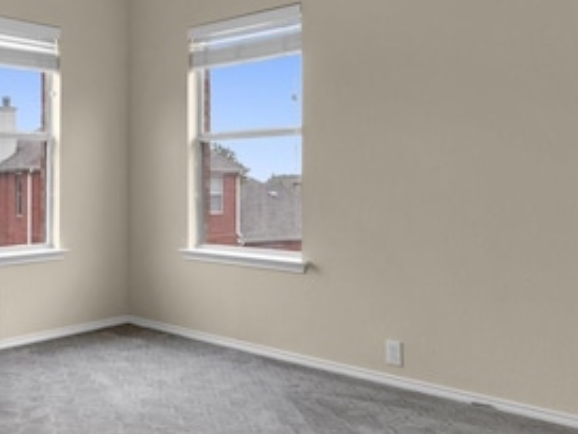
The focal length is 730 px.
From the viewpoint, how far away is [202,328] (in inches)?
198

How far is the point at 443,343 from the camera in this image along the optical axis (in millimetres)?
3916

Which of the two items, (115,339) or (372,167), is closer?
(372,167)

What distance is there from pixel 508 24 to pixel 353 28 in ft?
2.91

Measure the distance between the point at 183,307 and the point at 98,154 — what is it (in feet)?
4.23

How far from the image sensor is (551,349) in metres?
3.58

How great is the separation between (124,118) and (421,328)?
2785mm

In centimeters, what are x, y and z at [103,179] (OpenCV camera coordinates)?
(-139, -27, 531)

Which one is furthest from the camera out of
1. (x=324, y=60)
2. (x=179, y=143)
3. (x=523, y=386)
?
(x=179, y=143)

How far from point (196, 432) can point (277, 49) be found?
8.09 feet

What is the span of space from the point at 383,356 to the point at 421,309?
0.36m

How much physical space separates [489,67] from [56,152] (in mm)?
2922

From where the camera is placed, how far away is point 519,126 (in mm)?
3651

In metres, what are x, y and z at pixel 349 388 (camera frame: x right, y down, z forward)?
(0.32, 0.94, 4.02)

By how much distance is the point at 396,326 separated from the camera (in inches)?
161

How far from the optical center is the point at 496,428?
135 inches

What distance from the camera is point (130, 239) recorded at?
18.0 feet

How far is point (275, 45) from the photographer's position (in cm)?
463

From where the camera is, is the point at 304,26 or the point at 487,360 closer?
the point at 487,360

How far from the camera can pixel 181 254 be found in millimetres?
5152

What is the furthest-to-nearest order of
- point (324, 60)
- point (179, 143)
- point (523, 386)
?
point (179, 143)
point (324, 60)
point (523, 386)

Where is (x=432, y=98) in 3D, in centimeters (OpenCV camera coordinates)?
(73, -61, 394)

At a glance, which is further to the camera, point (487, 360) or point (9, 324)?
point (9, 324)
